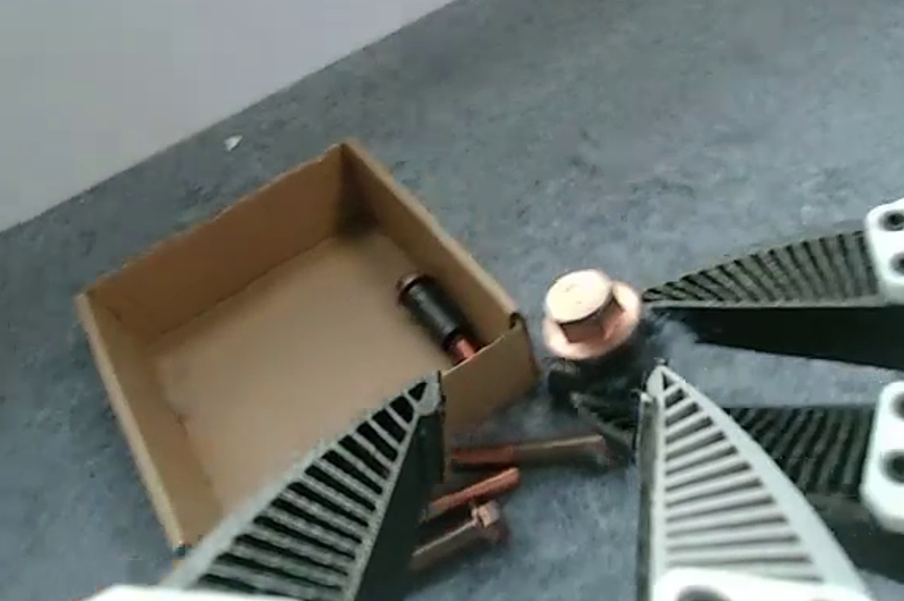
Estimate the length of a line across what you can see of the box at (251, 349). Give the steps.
Actual span ≈ 15.7 cm
Edge pixels: (114, 409), (470, 256)
Span in the image = √((470 - 114)² + (409 - 256)²) = 387 px
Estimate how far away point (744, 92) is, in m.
0.406
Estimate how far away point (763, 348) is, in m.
0.158
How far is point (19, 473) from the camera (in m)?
0.345
